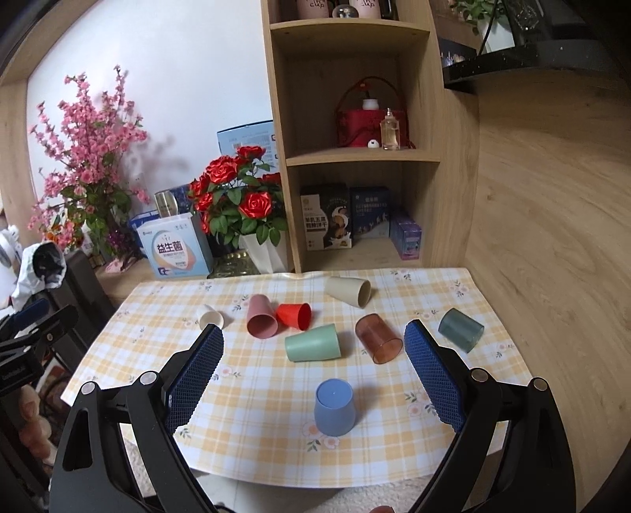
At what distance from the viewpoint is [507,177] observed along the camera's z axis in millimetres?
406

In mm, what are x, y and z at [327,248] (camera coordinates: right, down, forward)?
(59, -53, 922)

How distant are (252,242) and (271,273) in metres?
0.131

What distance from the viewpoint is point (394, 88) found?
0.652 m

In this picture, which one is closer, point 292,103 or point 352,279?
point 352,279

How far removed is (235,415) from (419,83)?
0.945 meters

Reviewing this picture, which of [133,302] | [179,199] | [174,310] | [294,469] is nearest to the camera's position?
[294,469]

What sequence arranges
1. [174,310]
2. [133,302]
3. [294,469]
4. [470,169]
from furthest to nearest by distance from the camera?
1. [133,302]
2. [174,310]
3. [470,169]
4. [294,469]

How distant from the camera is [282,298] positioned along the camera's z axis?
0.663 meters

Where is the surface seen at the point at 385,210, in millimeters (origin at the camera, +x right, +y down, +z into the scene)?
(290, -204, 908)

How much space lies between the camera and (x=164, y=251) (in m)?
0.811

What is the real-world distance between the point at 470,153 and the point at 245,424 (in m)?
0.818

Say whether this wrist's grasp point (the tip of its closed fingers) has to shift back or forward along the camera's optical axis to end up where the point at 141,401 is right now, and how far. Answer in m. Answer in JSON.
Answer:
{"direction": "back", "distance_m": 0.074}

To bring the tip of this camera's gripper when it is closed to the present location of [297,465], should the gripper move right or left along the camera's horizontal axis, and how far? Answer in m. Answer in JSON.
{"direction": "left", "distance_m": 0.023}

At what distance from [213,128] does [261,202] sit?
0.557 metres

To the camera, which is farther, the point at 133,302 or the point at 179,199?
the point at 179,199

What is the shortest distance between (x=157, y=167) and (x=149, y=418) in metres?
1.204

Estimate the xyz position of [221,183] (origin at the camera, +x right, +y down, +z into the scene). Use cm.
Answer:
(-21.3, -18.7, 53.2)

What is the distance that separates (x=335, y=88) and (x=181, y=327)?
93.1 centimetres

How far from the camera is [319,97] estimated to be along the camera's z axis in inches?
29.09

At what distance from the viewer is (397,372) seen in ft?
1.389

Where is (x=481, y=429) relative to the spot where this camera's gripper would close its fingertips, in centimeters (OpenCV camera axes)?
(4.8, 1.1, -8.5)

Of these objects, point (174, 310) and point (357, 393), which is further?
point (174, 310)

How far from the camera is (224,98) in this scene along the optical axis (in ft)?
2.519

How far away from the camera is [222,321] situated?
575mm

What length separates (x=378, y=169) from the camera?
88.5 centimetres

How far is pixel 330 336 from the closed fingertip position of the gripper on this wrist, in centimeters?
33.6
